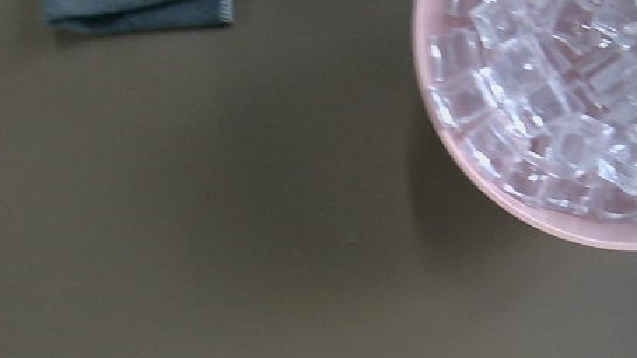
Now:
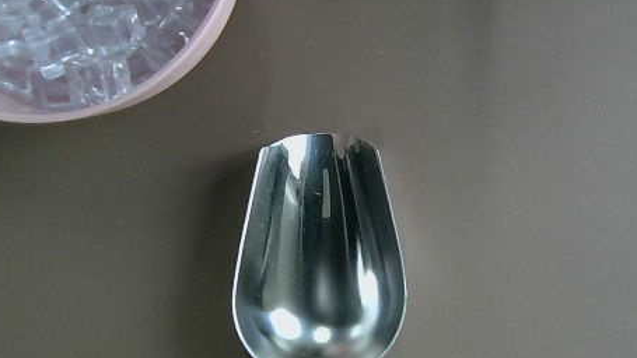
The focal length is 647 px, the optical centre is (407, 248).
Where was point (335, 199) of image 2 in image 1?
out of view
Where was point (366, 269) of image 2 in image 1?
out of view
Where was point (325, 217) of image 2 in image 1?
out of view
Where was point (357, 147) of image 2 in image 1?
out of view
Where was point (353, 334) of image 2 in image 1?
out of view
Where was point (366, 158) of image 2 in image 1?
out of view
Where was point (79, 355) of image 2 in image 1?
out of view
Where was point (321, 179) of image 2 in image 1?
out of view
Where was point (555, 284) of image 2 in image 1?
out of view
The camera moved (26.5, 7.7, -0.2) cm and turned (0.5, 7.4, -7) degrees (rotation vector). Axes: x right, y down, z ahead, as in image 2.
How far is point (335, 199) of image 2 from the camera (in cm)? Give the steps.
Same point in image 1: out of view, so can't triangulate
Estimated depth: about 38.6 cm
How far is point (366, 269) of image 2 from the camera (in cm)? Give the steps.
Same point in image 1: out of view, so can't triangulate
Estimated depth: about 37.9 cm
